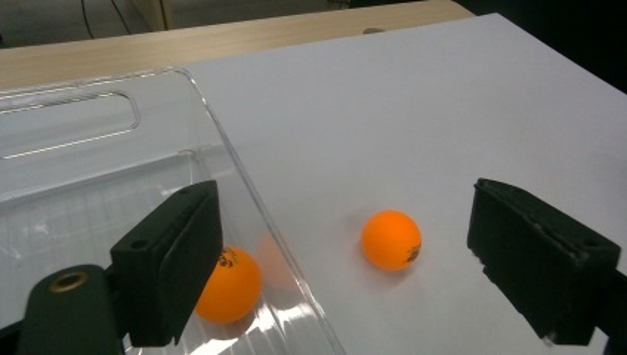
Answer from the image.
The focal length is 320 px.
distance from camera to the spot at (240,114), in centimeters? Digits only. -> 29.4
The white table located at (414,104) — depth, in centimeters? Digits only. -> 35.2
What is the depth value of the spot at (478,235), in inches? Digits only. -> 3.5
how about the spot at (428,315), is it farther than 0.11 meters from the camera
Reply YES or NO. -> YES
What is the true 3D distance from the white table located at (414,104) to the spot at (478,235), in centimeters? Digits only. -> 28.7
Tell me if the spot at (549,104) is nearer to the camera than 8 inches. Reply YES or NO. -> NO
